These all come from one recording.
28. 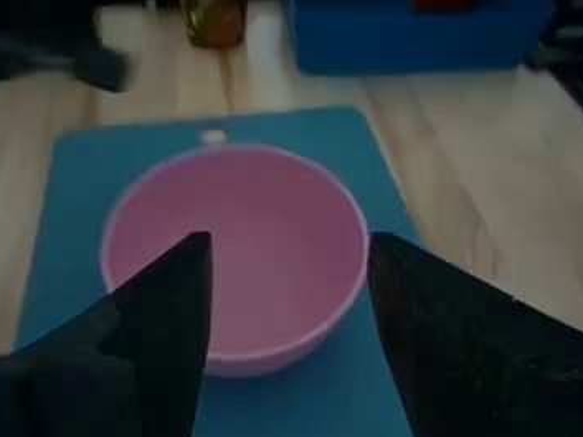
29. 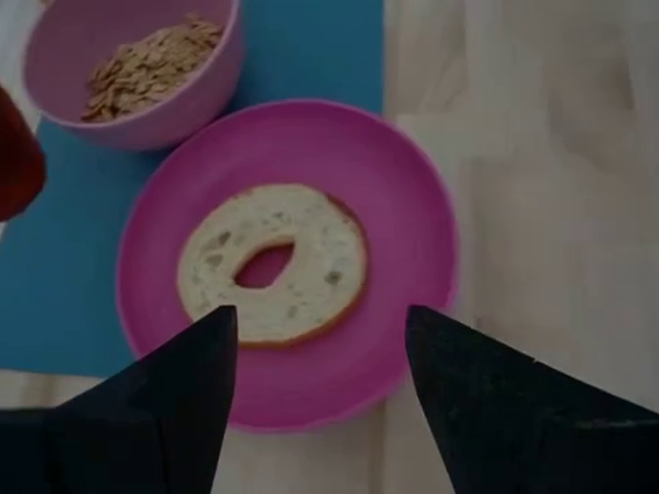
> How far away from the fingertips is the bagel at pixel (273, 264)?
14.7 cm
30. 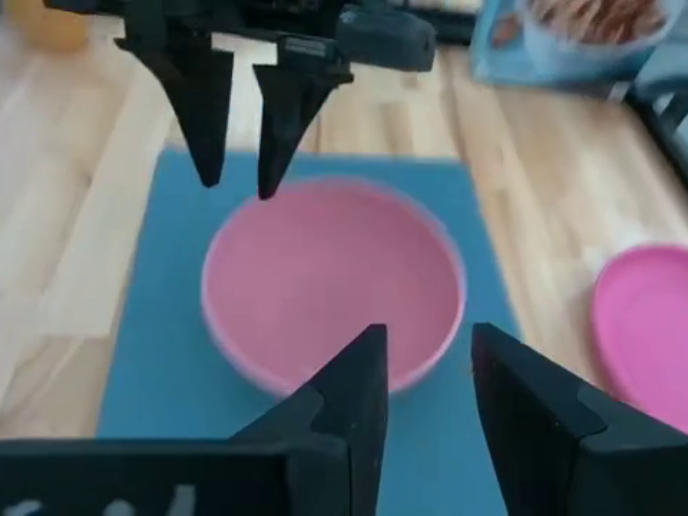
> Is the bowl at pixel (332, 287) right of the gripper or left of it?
left
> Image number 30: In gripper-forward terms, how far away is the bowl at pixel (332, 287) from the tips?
18.6 cm
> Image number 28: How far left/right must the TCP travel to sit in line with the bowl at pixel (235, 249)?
2.2 cm left
